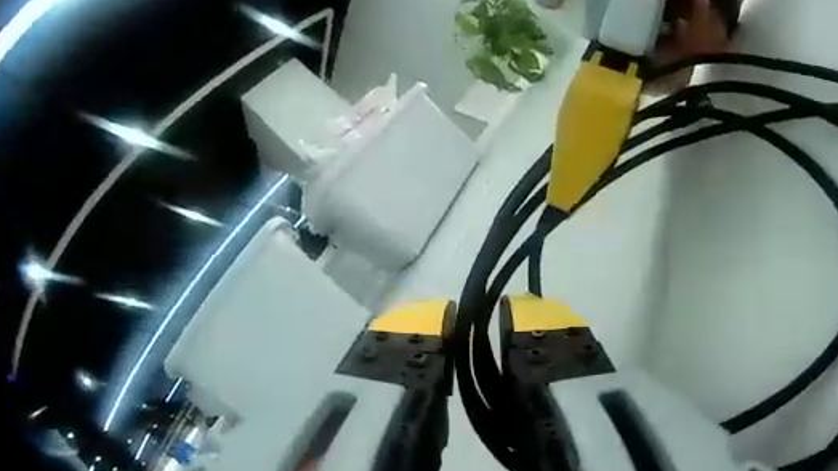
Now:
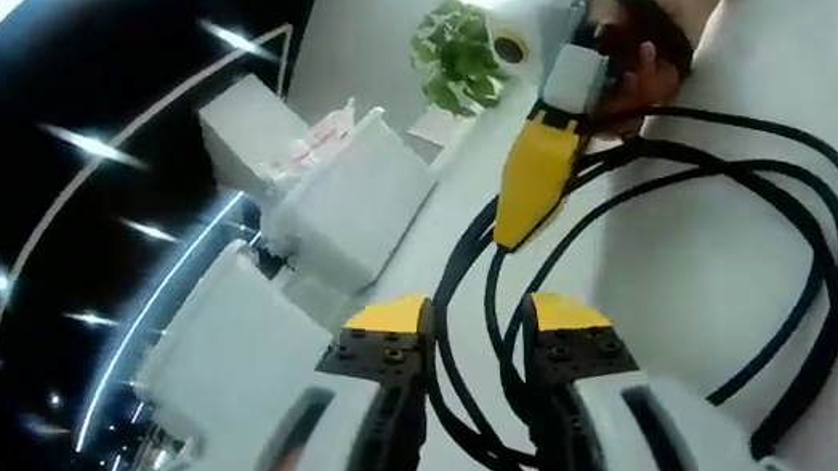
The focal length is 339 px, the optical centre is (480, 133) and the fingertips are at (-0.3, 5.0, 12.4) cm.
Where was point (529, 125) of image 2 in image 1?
[585, 67]
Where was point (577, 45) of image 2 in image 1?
out of view
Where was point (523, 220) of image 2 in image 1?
[581, 174]
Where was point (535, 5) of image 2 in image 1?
out of view
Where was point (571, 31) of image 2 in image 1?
out of view
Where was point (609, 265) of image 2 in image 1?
[668, 236]
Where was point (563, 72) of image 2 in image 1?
[619, 10]
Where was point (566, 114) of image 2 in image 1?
[625, 56]
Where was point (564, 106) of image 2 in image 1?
[623, 46]
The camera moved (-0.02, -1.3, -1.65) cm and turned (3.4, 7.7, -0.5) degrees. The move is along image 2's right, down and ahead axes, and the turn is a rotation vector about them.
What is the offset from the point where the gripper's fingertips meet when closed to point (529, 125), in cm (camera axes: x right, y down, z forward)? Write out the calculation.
Match in image 1: (585, 67)
Lens distortion: too large to triangulate
Estimated depth ≈ 14.8 cm
Right of the camera = (x - centre x) × depth / focal length = (529 - 480) × 14.8 / 339 = 2.1 cm
Down from the camera = (y - centre y) × depth / focal length = (125 - 133) × 14.8 / 339 = -0.3 cm
From the fingertips = (right, down, depth) - fingertips = (2.1, -0.3, 14.8) - (-0.3, 5.0, 12.4) = (2.4, -5.3, 2.4) cm
Between the fingers? no
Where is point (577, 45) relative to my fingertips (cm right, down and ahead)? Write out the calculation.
Match in image 1: out of view, so can't triangulate
Estimated depth ≈ 16.4 cm
Right of the camera ≈ 5.0 cm
Down from the camera ≈ -4.5 cm
From the fingertips = (right, down, depth) - fingertips = (5.0, -4.5, 16.4) - (-0.3, 5.0, 12.4) = (5.3, -9.5, 4.0) cm
Between the fingers? no
